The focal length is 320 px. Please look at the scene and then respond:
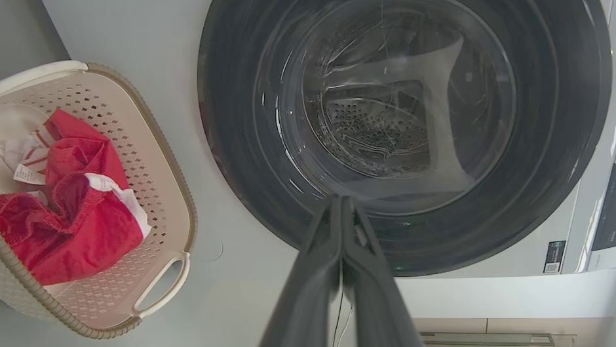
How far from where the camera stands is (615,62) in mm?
285

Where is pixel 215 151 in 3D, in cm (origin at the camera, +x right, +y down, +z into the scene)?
(-11.7, -2.7, 42.9)

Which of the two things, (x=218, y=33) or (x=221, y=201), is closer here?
(x=218, y=33)

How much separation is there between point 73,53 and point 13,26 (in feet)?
0.224

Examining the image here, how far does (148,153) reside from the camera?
0.461m

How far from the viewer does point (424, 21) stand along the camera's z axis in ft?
1.135

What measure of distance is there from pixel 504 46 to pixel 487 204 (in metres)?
0.194

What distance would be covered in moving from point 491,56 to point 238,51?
0.292m

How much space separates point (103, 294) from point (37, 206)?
13.3 centimetres

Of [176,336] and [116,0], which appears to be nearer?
[116,0]

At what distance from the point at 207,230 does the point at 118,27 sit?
324 mm

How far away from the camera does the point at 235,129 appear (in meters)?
0.409

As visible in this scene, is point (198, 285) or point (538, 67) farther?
point (198, 285)

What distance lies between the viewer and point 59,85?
1.249 feet

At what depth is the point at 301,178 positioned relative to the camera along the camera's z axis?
0.445 m

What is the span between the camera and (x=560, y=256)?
408mm

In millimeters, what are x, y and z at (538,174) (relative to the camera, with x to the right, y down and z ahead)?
(273, 3, 348)

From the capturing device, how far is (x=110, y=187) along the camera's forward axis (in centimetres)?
39.4

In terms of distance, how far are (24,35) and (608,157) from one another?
741mm

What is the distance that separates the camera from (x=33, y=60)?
436mm

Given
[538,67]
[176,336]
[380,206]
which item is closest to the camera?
[538,67]

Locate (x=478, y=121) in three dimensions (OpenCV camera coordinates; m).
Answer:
(0.216, -0.064, 0.380)

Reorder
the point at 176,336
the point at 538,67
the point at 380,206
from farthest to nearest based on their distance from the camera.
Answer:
the point at 176,336
the point at 380,206
the point at 538,67
